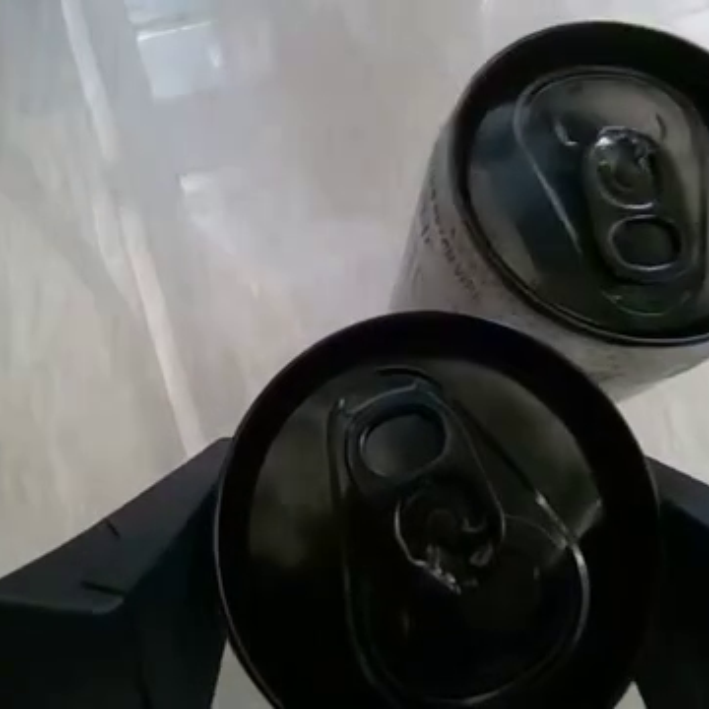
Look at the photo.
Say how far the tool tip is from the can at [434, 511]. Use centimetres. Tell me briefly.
The can at [434, 511] sits 3.1cm from the gripper's fingertips.
